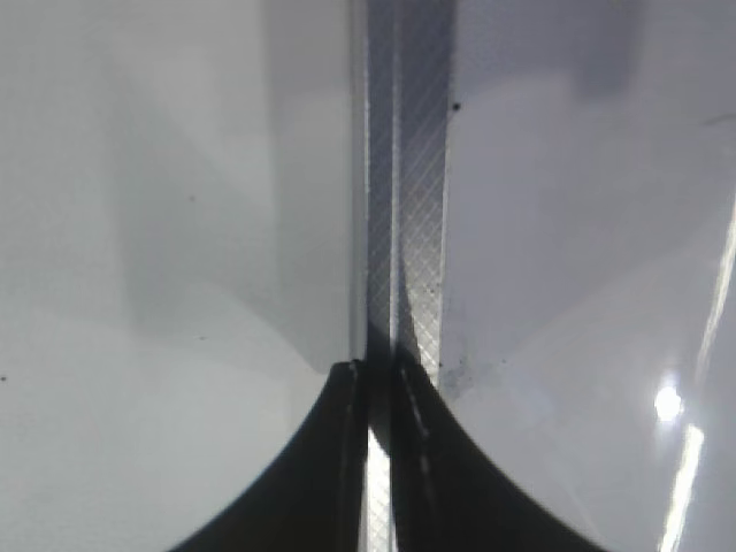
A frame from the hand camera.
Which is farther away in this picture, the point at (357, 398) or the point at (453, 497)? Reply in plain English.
The point at (357, 398) lies farther out.
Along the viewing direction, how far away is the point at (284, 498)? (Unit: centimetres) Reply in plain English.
7.1 centimetres from the camera.
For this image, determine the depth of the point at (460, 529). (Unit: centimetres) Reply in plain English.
It's roughly 6.5 centimetres from the lens.
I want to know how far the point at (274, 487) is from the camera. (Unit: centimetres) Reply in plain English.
7.3 centimetres or so.
